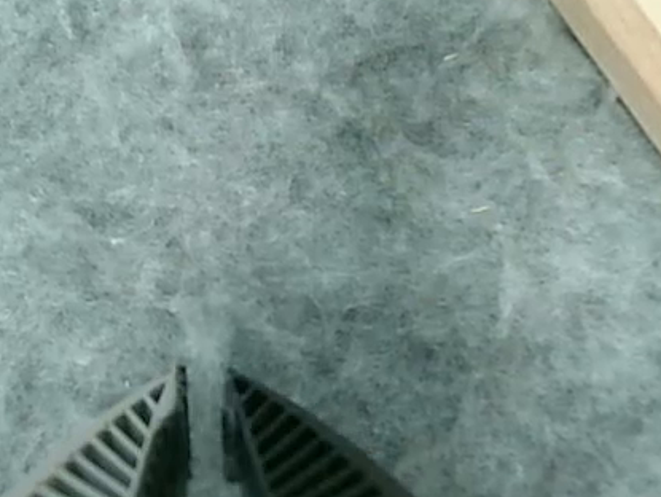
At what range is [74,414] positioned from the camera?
0.15 meters

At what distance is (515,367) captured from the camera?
0.512 ft

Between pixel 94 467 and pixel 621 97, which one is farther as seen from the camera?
pixel 621 97

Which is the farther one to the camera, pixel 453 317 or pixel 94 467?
pixel 453 317

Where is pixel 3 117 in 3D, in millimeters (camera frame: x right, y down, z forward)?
(-76, -31, 164)

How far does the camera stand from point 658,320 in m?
0.16

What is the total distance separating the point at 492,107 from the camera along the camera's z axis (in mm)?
173

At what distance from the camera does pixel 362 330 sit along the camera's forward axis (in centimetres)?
15.6

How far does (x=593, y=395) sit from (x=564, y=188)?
0.151ft

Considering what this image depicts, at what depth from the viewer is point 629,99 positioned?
0.564ft

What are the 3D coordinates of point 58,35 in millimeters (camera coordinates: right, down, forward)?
(-65, -50, 170)

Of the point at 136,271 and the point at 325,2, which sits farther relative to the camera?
the point at 325,2

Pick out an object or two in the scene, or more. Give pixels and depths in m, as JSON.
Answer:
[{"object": "tray", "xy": [647, 70], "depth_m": 0.167}]

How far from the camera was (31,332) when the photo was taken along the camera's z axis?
5.93 inches

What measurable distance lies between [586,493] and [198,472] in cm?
7.9

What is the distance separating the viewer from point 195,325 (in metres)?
0.15

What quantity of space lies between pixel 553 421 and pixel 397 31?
96mm

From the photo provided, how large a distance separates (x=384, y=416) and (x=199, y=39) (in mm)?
97
